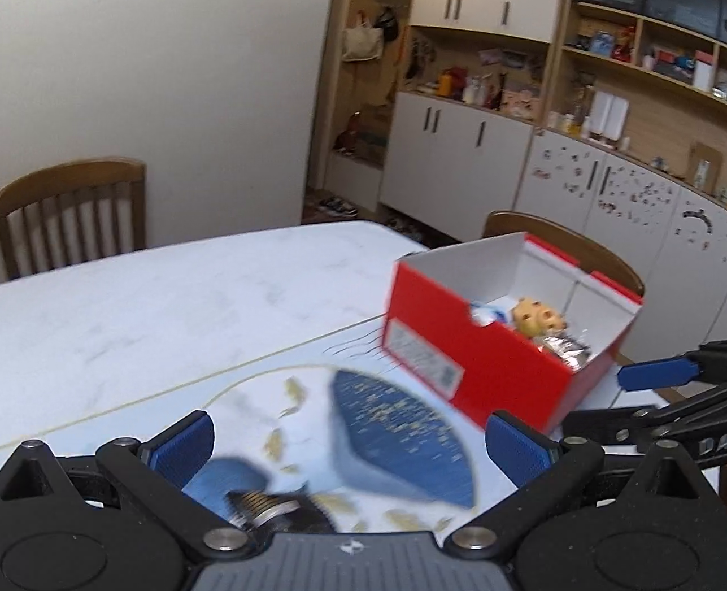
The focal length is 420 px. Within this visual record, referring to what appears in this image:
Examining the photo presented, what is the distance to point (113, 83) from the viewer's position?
2.907 ft

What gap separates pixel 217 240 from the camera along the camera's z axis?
649 mm

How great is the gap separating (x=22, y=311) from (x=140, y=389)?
0.769 feet

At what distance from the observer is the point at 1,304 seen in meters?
0.403

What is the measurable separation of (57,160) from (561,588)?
125.0 cm

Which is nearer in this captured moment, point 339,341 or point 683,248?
point 339,341

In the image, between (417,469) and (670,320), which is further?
(670,320)

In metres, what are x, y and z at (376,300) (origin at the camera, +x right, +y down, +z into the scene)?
(0.017, 0.007, 0.569)

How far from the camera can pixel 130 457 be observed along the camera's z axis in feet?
0.266

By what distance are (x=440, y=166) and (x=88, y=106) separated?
202.5 cm

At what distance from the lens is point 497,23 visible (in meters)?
1.909

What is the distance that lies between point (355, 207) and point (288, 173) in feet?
5.626

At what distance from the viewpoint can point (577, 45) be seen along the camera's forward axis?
1793 mm

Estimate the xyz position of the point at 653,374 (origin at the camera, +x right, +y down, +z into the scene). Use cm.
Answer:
(18.8, 4.9, 22.2)

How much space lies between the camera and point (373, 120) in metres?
2.823

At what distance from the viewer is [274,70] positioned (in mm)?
1197

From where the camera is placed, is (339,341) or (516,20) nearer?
(339,341)

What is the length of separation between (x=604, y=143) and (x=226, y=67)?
1.884 m

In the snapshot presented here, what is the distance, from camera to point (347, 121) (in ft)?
10.058

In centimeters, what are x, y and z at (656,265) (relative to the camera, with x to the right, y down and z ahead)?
(138.4, -15.4, 164.4)

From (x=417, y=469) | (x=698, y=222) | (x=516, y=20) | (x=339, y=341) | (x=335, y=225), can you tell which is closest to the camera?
(x=417, y=469)

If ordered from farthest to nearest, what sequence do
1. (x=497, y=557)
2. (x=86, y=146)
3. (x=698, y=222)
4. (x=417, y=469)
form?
(x=698, y=222) > (x=86, y=146) > (x=417, y=469) > (x=497, y=557)

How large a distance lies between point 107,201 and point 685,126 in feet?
8.282
